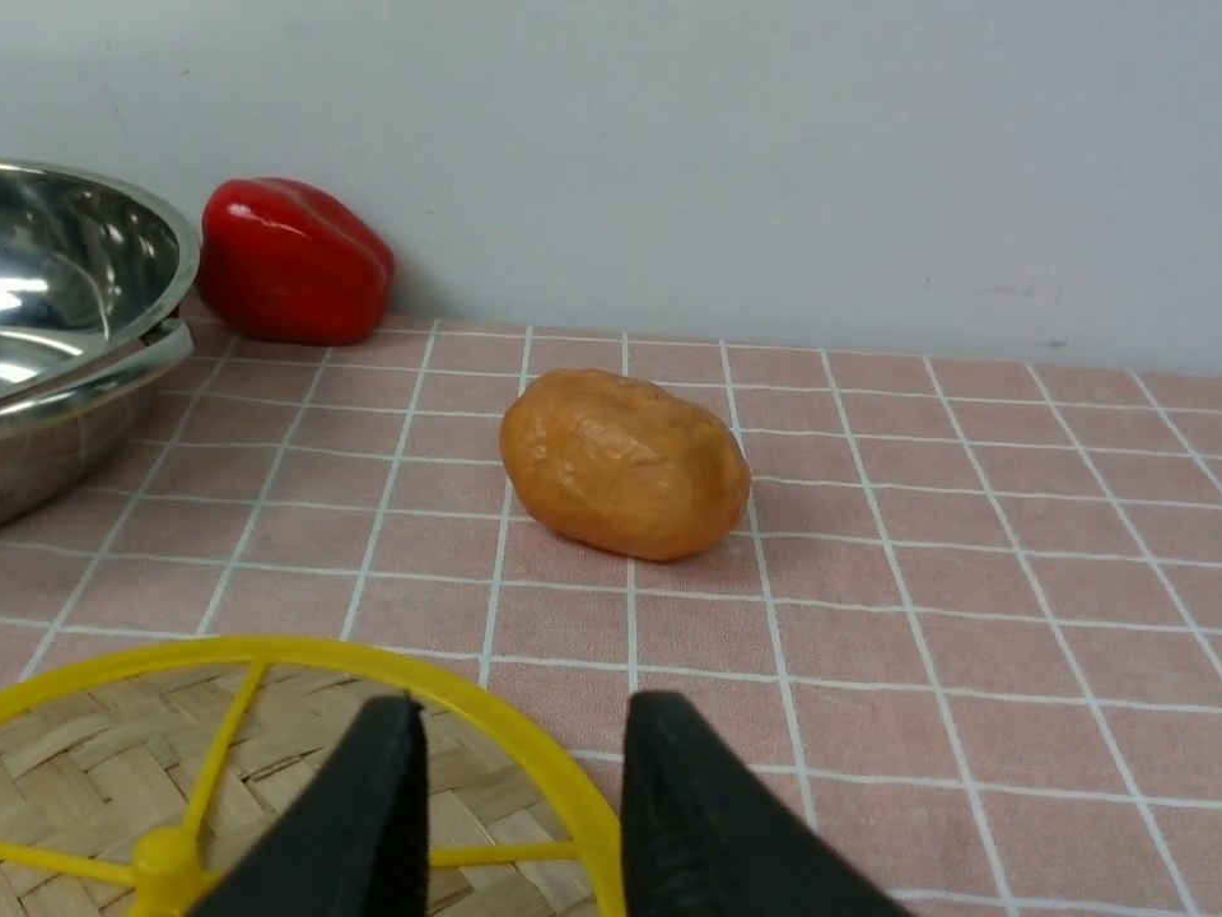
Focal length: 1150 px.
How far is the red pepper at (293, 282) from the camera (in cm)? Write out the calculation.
Real span ≈ 6.9 cm
Edges: (287, 342), (305, 185)
Span in pixels = √((305 - 287)² + (342 - 185)²) = 158 px
Distance from the camera = focal length × real span / span in pixels = 1150 × 6.9 / 158 = 50.2 cm
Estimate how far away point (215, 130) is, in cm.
51.9
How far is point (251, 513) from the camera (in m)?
0.413
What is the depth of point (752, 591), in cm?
38.3
